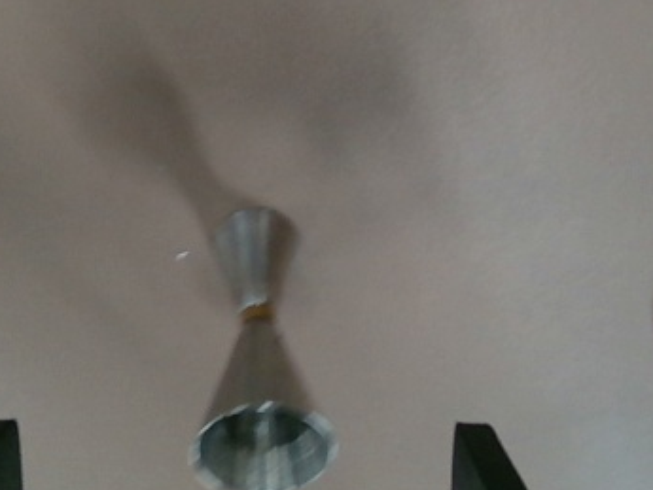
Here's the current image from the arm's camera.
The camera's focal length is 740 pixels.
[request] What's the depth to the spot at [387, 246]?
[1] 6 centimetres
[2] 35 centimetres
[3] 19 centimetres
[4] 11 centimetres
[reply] 2
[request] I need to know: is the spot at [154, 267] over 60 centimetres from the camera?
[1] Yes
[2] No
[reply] 2
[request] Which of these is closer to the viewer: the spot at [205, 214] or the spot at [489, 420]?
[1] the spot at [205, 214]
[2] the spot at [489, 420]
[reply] 1
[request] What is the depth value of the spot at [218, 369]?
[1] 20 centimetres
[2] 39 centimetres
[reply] 2
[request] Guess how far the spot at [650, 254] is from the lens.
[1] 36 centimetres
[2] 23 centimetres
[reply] 1
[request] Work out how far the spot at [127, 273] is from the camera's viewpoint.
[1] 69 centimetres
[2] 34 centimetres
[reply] 2
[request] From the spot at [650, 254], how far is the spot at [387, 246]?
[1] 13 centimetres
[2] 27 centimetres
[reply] 1
